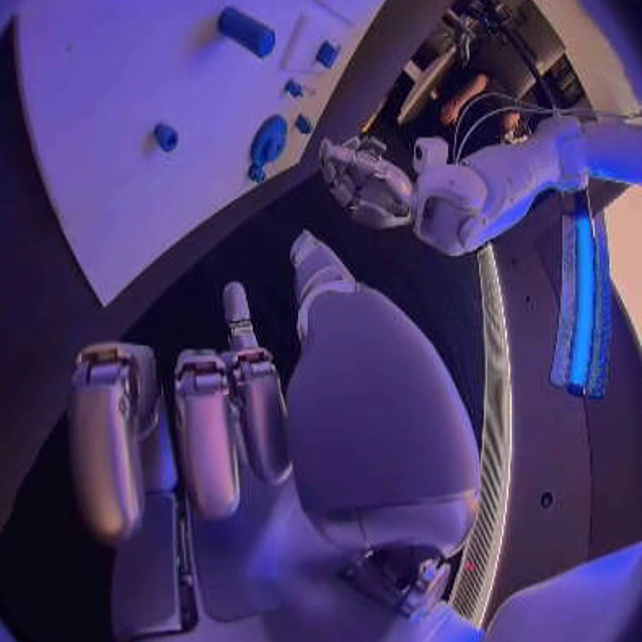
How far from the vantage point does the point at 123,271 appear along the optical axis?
15.7 centimetres

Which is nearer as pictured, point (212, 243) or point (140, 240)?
point (140, 240)

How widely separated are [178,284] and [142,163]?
22.6 centimetres

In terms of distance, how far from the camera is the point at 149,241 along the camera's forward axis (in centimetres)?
17.2

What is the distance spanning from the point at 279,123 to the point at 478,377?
69.48 inches

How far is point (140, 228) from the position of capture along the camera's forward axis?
5.83 inches

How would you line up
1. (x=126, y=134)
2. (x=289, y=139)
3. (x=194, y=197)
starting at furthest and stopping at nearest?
(x=289, y=139)
(x=194, y=197)
(x=126, y=134)

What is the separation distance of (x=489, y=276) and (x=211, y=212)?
276.8 cm

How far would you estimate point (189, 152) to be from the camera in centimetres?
14.6

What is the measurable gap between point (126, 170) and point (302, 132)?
0.258m

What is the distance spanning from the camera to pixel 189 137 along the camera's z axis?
0.134 m

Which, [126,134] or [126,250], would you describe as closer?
[126,134]

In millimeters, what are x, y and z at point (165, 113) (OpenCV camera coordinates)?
(-97, -111, 96)

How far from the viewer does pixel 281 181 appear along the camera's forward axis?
0.412 metres

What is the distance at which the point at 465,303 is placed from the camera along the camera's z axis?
1619mm

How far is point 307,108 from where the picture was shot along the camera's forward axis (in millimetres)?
272

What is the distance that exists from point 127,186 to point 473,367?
1815 millimetres

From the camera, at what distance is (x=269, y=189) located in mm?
391

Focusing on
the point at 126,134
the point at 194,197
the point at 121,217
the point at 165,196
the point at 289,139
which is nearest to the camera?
the point at 126,134

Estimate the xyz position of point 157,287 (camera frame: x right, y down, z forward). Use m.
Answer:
(-0.225, -0.039, 0.250)

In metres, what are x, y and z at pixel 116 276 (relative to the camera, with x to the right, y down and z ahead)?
(-0.194, -0.037, 0.151)

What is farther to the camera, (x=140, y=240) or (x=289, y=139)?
(x=289, y=139)

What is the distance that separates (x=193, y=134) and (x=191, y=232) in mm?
140
